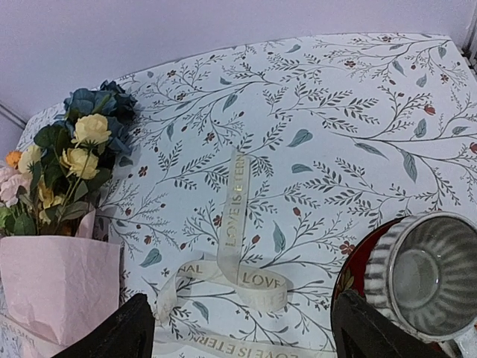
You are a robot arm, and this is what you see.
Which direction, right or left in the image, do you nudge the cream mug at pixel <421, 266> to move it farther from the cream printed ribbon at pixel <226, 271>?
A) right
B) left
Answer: A
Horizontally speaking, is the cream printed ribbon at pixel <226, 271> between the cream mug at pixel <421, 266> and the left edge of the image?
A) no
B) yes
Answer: B
